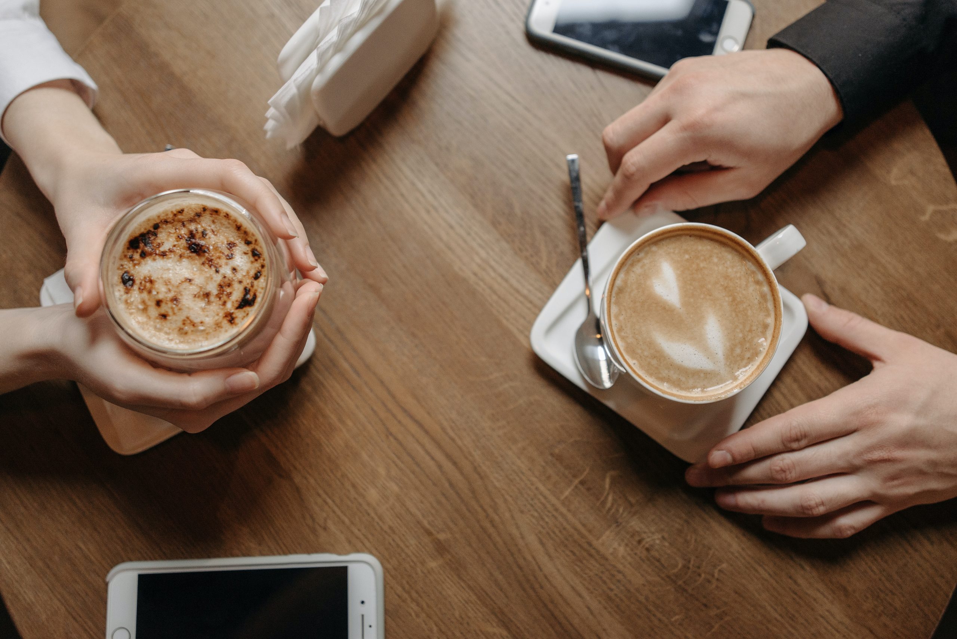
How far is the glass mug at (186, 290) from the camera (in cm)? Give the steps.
Edge pixels: (101, 279), (297, 279)
Physical span ≈ 9.0 cm
Apparent span = 297 − 101 = 196 px
Focal length ≈ 900 px
Depth = focal length × physical span ÷ apparent span = 900 × 9.0 ÷ 196 = 41.3 cm
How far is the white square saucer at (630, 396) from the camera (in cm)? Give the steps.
Edge pixels: (789, 224), (643, 432)
Physical span ≈ 13.8 cm
Apparent span = √((789 − 643)² + (432 − 224)²) = 254 px
Depth = focal length × physical span ÷ apparent span = 900 × 13.8 ÷ 254 = 48.9 cm
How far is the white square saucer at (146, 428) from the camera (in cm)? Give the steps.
Edge pixels: (40, 291), (310, 357)
Physical span ≈ 14.7 cm
Apparent span = √((310 − 40)² + (357 − 291)²) = 278 px
Depth = focal length × physical span ÷ apparent span = 900 × 14.7 ÷ 278 = 47.6 cm
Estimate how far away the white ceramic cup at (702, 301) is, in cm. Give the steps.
Edge pixels: (601, 311), (780, 311)
Physical span ≈ 9.0 cm
Apparent span = 780 − 601 = 179 px
Depth = focal length × physical span ÷ apparent span = 900 × 9.0 ÷ 179 = 45.3 cm
